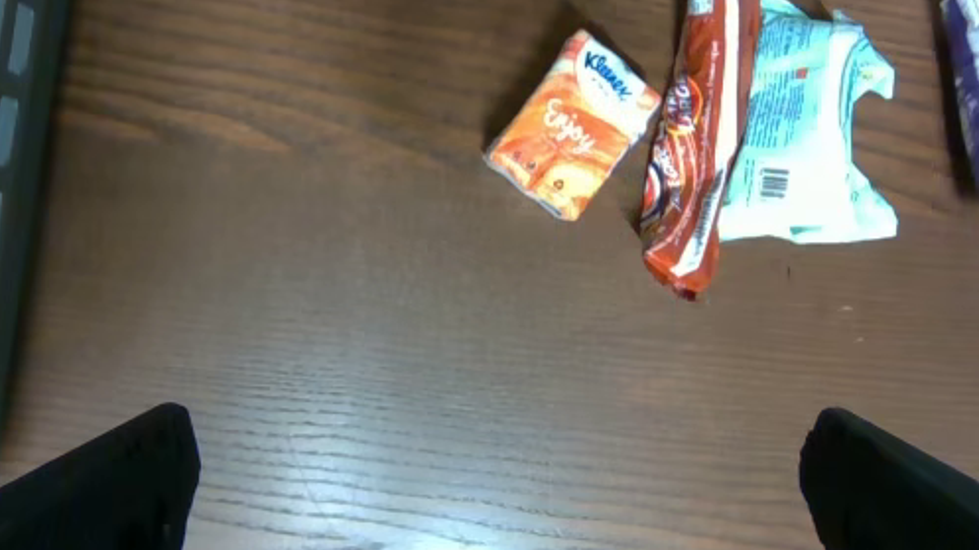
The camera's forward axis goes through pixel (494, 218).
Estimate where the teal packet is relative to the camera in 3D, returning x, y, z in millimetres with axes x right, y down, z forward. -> (141, -9, 294)
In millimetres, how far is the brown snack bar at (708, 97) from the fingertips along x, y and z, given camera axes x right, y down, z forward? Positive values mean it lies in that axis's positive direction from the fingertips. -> (100, -90, 202)
